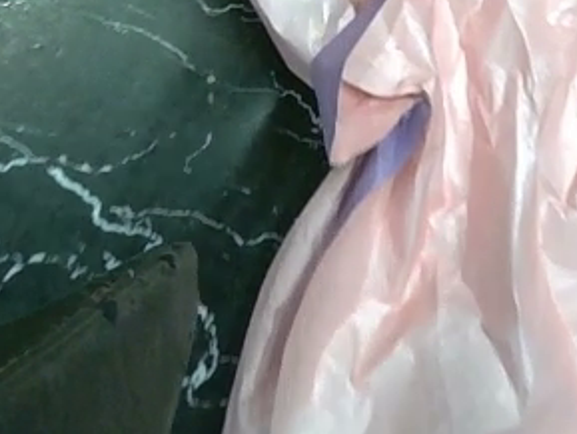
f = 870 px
How far is point x=452, y=131 from where the picture was taken (m)?
Around 0.222 m.

I need to know which of point x=392, y=357 and point x=128, y=427 is farther from the camera.
Point x=392, y=357.

Estimate the camera's range to point x=320, y=49. Use m.
Around 0.228 m.

Out of point x=478, y=395 and point x=182, y=93, which is closer in?
Point x=478, y=395.

So how far away from us is point x=120, y=331 in this picture (m)?
Around 0.121 m.

